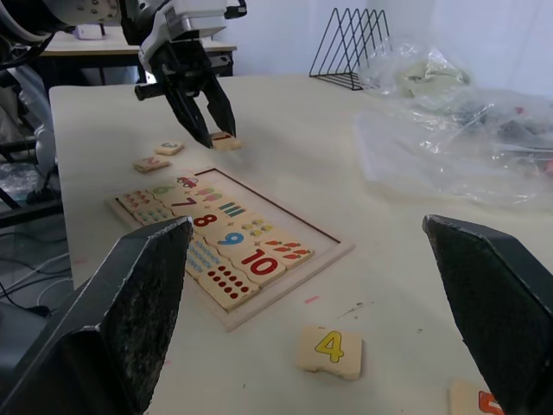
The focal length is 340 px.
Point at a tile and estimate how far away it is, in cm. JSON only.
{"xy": [331, 350], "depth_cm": 18.7}
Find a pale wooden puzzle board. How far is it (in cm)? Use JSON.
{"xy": [329, 246], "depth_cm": 27.3}
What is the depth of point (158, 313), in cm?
7.6
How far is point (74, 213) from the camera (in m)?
0.304
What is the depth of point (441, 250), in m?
0.092
